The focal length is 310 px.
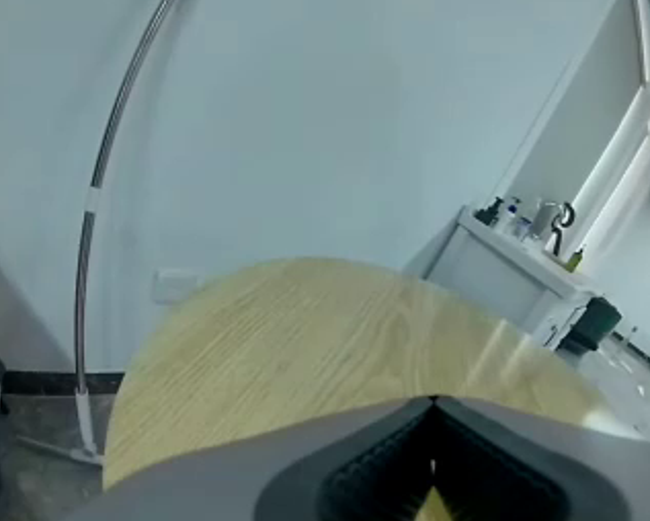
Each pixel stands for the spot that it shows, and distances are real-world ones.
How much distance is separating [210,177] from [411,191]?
1.754 ft

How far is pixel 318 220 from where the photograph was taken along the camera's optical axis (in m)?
0.788

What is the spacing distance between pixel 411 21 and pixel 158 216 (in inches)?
26.29

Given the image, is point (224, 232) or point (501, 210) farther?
point (501, 210)

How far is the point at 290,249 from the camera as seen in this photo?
79.9cm

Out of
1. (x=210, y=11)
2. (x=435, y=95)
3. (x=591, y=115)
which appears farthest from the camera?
(x=591, y=115)

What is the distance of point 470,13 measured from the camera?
0.597 metres

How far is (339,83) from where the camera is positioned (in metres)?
0.610

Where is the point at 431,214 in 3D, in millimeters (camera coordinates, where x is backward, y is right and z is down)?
(-962, 341, -153)

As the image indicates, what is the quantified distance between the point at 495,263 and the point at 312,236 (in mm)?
599

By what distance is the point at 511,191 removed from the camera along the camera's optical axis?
1.196m

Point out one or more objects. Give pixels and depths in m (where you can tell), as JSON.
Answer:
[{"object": "white cabinet", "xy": [517, 259], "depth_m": 0.840}, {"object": "curved metal rod", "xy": [111, 134]}, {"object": "tabletop", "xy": [292, 343]}]

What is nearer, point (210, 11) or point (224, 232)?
point (210, 11)

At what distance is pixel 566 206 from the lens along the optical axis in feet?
5.193

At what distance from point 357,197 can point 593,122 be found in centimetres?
155.6

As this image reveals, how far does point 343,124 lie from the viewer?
0.669m

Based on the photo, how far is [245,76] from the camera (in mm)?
539

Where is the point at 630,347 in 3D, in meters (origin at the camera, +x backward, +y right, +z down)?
(-3.044, 4.416, 1.428)
